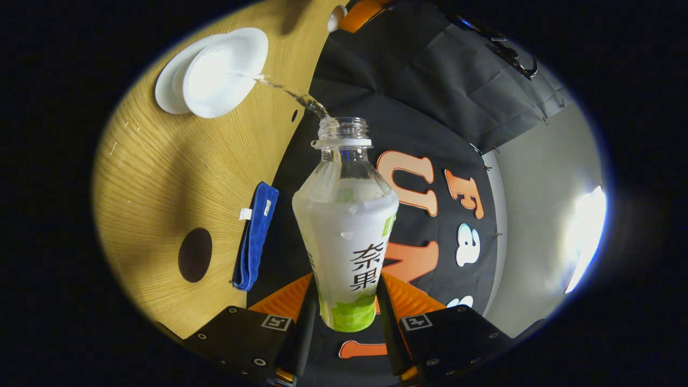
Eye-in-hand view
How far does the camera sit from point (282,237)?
About 48.1 cm.
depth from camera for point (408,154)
Looks like 71.7 cm.
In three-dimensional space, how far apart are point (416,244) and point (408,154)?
It's about 44.3 cm.
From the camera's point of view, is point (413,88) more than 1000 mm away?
No.
